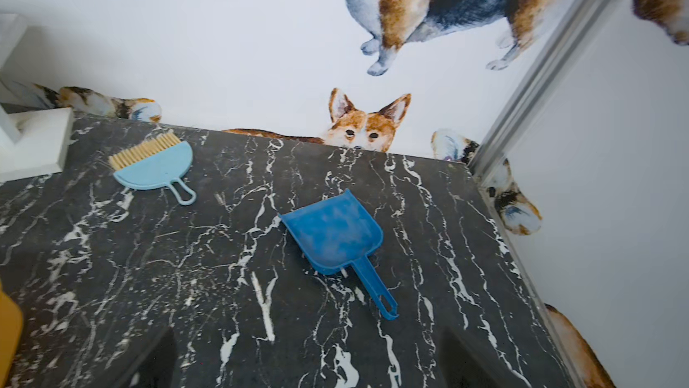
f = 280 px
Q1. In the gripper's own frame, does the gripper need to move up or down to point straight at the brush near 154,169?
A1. In the gripper's frame, pointing straight at the brush near 154,169 requires the gripper to move down.

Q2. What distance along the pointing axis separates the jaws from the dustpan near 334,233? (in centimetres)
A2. It's 26.2 cm.

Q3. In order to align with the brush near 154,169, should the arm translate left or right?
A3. Left, judging by the image.

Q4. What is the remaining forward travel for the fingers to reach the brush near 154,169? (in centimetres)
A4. 34.4 cm.

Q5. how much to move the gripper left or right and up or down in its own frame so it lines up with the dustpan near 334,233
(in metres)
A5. It's 0.035 m right and 0.154 m down in the gripper's frame.

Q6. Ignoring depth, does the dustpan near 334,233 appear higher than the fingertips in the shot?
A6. Yes.

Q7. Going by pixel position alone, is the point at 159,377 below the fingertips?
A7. Yes.

